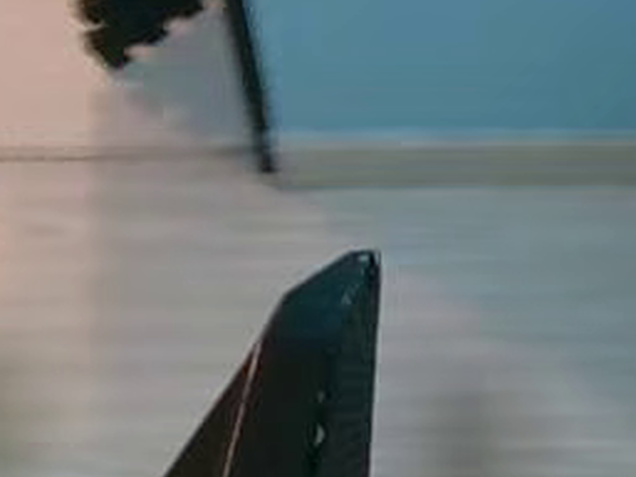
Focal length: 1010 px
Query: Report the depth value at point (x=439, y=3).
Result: Approximately 79.5 cm.
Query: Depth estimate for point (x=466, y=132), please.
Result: Approximately 91.7 cm.
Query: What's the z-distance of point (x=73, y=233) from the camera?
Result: Approximately 98.7 cm.
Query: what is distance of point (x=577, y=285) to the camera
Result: Approximately 90.0 cm.
